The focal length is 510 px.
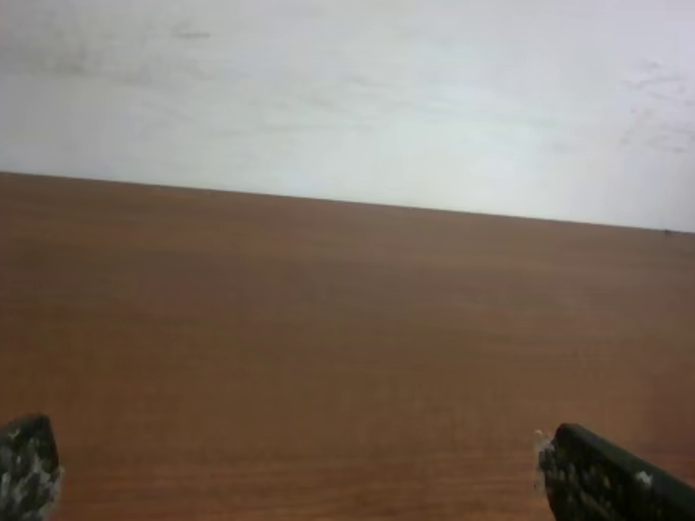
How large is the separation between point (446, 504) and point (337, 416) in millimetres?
82

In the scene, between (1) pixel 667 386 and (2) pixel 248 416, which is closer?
(2) pixel 248 416

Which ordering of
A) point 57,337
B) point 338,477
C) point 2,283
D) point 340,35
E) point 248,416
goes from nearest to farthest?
1. point 338,477
2. point 248,416
3. point 57,337
4. point 2,283
5. point 340,35

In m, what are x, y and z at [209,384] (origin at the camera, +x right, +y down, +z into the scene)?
(-0.091, 0.081, 0.330)

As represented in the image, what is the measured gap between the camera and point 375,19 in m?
0.543

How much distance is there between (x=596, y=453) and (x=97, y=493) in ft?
0.824

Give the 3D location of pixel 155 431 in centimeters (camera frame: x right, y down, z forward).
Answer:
(-11.2, 10.0, 29.0)

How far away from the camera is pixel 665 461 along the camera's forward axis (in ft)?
1.153

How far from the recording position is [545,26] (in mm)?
578

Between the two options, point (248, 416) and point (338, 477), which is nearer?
point (338, 477)

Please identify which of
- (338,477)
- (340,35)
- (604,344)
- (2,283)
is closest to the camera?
(338,477)

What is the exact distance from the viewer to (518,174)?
0.664 meters

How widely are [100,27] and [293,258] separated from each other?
304 millimetres

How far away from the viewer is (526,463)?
0.326 metres

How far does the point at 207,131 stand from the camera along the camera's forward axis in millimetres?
569

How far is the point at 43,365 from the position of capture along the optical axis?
315 millimetres

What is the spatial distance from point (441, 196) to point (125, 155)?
0.383m

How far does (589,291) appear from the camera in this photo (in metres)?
0.545

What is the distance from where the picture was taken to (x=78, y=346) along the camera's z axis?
336 millimetres

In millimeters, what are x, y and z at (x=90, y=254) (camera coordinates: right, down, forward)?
(-225, -5, 433)

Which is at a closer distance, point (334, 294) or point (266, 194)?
point (334, 294)

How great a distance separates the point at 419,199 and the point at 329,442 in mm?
408

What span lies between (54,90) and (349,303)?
0.386m
